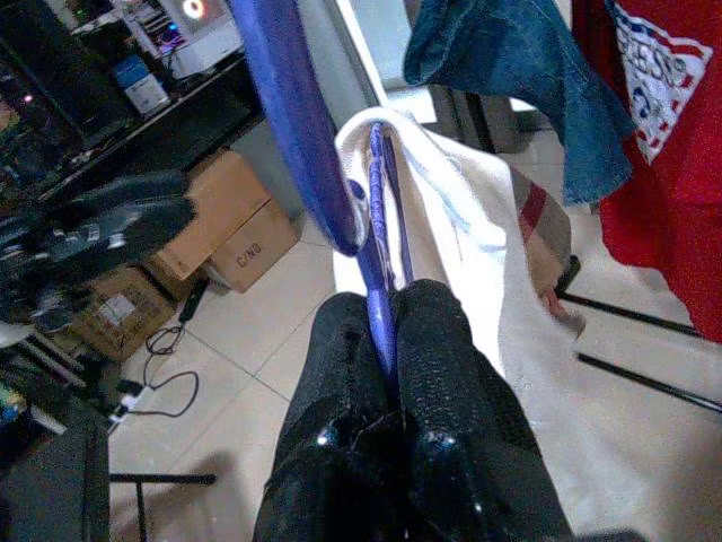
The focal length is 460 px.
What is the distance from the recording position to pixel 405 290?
8.8 centimetres

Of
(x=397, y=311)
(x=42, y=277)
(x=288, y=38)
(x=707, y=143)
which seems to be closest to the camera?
(x=288, y=38)

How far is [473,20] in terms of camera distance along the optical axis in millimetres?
556

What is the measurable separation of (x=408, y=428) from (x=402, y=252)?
66mm

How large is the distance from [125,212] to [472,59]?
1.737 ft

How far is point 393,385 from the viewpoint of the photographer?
0.231 feet

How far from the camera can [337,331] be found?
0.075m

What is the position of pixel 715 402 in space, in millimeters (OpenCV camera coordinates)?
(679, 260, 869)

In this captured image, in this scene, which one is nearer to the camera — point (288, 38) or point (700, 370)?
point (288, 38)

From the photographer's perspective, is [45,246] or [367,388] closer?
[367,388]

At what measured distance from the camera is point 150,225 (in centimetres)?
22.5

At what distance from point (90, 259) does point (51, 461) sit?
3.320 ft

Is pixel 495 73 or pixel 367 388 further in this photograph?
pixel 495 73

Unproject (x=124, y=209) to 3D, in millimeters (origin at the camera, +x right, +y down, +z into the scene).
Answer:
(-115, -28, 223)

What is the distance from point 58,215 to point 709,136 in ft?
1.665

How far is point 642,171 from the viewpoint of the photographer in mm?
578

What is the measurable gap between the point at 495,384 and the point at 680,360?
1.125 metres

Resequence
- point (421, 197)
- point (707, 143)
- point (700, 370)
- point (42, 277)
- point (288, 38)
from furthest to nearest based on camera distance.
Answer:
point (700, 370), point (707, 143), point (42, 277), point (421, 197), point (288, 38)

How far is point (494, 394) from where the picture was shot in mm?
64

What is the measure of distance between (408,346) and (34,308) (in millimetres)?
223

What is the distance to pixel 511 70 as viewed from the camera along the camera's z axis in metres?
0.587

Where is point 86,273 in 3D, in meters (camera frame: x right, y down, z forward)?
(-0.139, 0.004, 0.230)

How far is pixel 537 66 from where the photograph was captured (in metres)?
0.543
